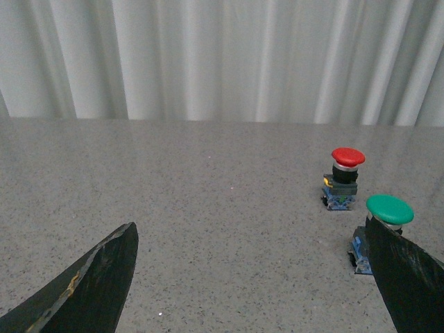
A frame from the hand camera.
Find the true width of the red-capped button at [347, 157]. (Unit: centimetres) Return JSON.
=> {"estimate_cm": 3.7}
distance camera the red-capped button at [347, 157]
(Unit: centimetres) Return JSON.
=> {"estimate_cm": 33.0}
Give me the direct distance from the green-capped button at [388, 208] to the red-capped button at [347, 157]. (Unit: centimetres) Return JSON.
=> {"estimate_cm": 10.1}
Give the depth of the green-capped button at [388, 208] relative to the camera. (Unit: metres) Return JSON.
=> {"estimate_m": 0.243}
